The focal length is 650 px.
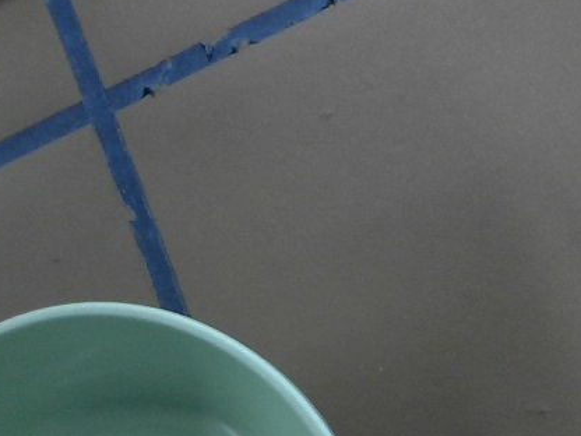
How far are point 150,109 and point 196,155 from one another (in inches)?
1.02

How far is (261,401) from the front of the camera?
0.607ft

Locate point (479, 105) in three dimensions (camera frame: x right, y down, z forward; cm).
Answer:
(6.5, -3.9, 22.2)

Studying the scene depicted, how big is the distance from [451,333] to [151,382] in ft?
0.325

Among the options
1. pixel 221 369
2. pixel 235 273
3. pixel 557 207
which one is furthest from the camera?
pixel 235 273

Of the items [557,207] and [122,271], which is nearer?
[557,207]

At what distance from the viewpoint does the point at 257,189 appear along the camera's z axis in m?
0.235

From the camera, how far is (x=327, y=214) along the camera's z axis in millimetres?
229

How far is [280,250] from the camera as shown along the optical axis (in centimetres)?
23.1

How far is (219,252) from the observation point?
0.235 metres

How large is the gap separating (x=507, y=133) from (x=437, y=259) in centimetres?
4.9

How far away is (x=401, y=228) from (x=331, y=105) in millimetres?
51

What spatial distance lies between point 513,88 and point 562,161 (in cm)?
3.0

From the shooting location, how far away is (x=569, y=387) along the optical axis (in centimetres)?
20.5

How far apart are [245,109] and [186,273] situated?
64 mm

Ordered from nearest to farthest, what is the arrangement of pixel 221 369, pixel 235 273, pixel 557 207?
1. pixel 221 369
2. pixel 557 207
3. pixel 235 273

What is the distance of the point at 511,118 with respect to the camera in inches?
8.62

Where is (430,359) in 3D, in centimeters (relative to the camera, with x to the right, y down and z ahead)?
(4.8, 4.8, 21.6)

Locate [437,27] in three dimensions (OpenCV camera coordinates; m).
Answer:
(0.052, -0.067, 0.228)

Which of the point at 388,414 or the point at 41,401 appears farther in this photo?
the point at 388,414

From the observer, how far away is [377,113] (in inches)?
9.02

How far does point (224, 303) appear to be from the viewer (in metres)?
0.233

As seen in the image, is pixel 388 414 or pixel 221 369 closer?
pixel 221 369
